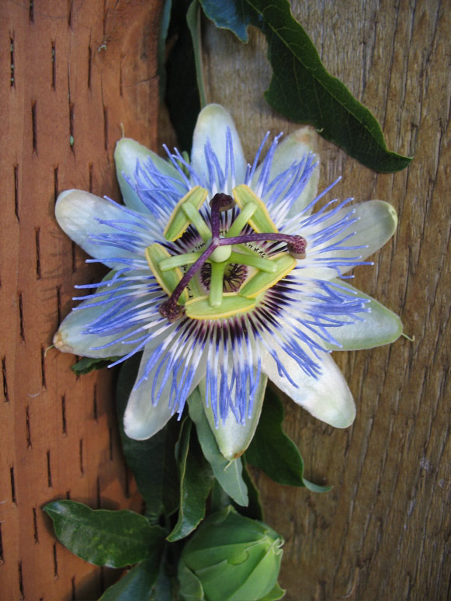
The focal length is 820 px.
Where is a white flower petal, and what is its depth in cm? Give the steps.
Position in the image: (142, 400)
Edges: (131, 437), (160, 338)
Apparent size = √((160 − 131)² + (437 − 338)²) = 103 px
Real size ≈ 2.5 cm
Distance = focal length × real size / apparent size = 820 × 2.5 / 103 = 19.9 cm
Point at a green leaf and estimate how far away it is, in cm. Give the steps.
Position in the image: (149, 453)
Edges: (124, 363), (168, 515)
Apparent size = √((168 − 124)² + (515 − 363)²) = 158 px
Real size ≈ 4.3 cm
Distance = focal length × real size / apparent size = 820 × 4.3 / 158 = 22.3 cm
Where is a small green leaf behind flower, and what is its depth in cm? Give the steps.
Position in the image: (104, 534)
Edges: (43, 509), (161, 548)
Apparent size = √((161 − 43)² + (548 − 509)²) = 124 px
Real size ≈ 3.2 cm
Distance = focal length × real size / apparent size = 820 × 3.2 / 124 = 21.2 cm
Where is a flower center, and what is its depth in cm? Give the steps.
Position in the image: (221, 257)
Edges: (164, 290), (274, 226)
Apparent size = √((274 − 164)² + (290 − 226)²) = 127 px
Real size ≈ 2.9 cm
Distance = focal length × real size / apparent size = 820 × 2.9 / 127 = 18.7 cm
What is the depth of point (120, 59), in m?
0.205
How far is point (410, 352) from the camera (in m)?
0.207
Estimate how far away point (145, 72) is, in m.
0.212
